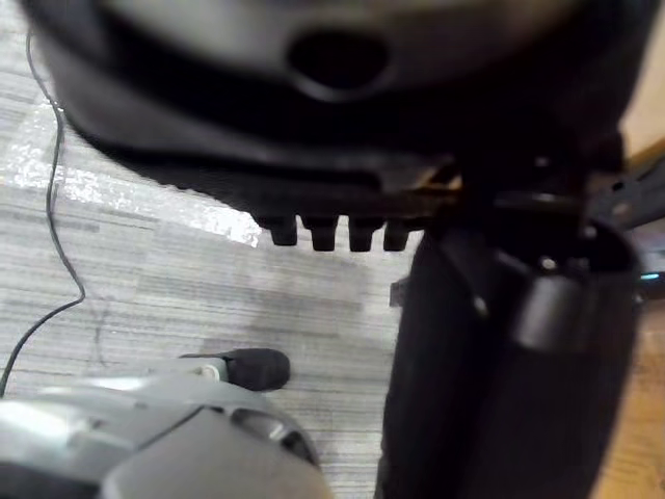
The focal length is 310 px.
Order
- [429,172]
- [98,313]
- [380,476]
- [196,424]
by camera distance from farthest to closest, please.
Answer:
[98,313] → [196,424] → [380,476] → [429,172]

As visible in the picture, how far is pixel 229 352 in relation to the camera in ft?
1.718

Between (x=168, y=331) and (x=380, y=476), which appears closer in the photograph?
(x=380, y=476)

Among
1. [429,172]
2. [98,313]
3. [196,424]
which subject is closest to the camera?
[429,172]

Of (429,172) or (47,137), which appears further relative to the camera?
(47,137)

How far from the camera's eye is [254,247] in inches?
24.32

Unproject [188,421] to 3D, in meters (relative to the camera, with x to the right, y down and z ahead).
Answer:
(-0.056, 0.054, 0.111)

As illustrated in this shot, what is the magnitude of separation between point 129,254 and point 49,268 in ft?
0.366

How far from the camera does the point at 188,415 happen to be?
0.118m

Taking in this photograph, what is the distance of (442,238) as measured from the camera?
0.202ft

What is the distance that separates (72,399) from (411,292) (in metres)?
0.111

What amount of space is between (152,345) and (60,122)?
45.5 centimetres

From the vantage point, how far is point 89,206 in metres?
0.541

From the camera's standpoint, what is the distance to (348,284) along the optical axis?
0.673 m

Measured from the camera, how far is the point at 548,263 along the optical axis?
48 millimetres

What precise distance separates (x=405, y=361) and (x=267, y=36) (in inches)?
2.25

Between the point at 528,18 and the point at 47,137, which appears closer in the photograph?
the point at 528,18

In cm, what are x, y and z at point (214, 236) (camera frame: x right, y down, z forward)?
(-25.2, -6.0, 59.6)

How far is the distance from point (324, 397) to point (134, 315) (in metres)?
0.361

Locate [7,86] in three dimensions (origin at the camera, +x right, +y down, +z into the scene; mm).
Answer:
(-637, -341, 562)

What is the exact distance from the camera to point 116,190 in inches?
22.23

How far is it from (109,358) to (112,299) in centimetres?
9.2

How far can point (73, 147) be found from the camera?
1.852 ft
